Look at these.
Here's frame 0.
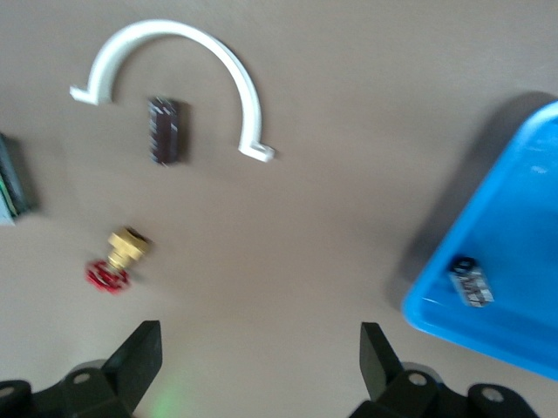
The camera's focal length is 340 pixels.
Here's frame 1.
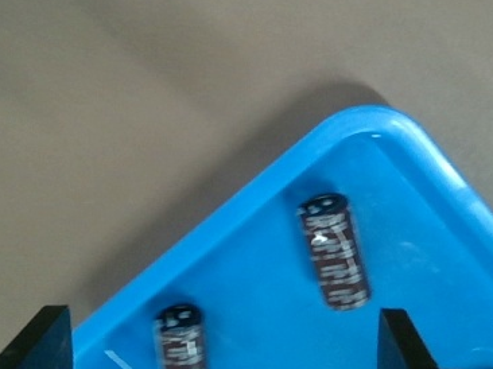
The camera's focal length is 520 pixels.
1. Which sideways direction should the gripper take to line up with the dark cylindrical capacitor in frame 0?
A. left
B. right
A
